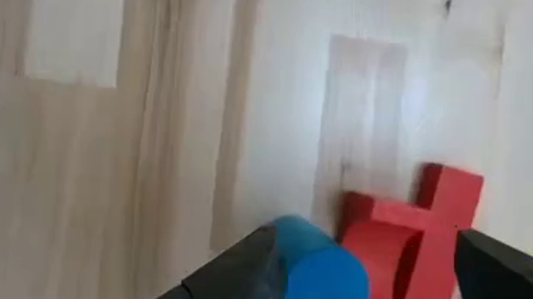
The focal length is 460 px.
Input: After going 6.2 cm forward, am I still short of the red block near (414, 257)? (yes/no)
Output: Yes.
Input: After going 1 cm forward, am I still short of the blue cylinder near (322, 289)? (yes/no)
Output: Yes.
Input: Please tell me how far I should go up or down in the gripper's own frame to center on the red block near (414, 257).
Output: Down 5.5 cm.
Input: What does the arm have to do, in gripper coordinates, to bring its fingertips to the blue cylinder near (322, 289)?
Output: Left 1.3 cm / down 3.4 cm / forward 2.9 cm.
